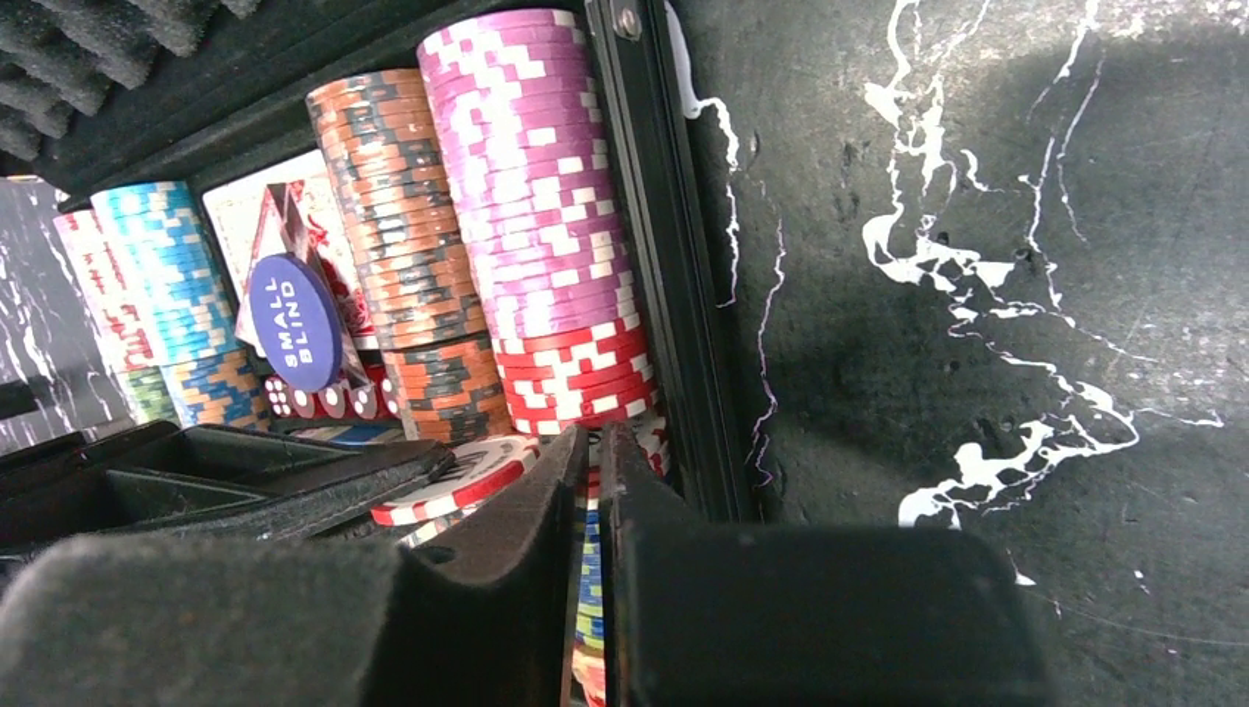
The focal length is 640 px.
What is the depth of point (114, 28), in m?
0.176
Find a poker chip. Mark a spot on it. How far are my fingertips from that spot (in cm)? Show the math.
Where the fingertips would meet: pixel (591, 435), depth ≈ 14.9 cm
Poker chip: pixel (492, 460), depth ≈ 15.0 cm
Forward = object depth - fingertip depth = 15.0 - 14.9 = 0.1 cm
Right of the fingertips ≈ -2.3 cm
Down from the fingertips ≈ 0.6 cm
Total distance = √(forward² + right² + down²) = √(0.1² + (-2.3)² + 0.6²) = 2.4 cm
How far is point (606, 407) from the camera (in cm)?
14.8
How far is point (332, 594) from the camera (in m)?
0.032
